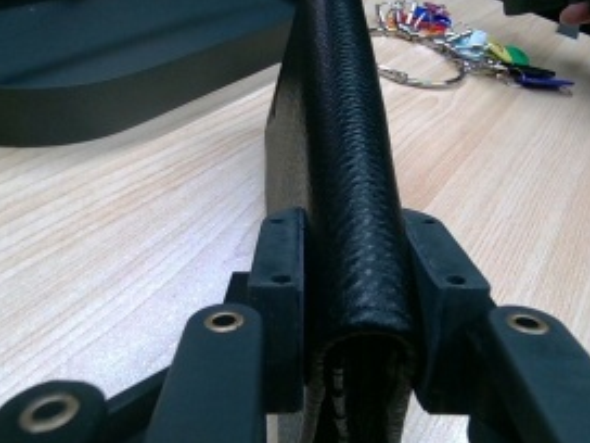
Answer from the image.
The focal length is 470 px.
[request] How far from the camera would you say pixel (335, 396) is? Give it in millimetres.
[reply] 84
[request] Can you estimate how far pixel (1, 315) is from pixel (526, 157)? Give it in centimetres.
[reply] 28.4
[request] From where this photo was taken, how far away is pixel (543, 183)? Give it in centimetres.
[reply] 27.1
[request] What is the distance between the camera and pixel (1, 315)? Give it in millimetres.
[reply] 157
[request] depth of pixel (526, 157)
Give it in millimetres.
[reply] 289
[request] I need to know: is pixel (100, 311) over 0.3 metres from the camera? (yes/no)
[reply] no
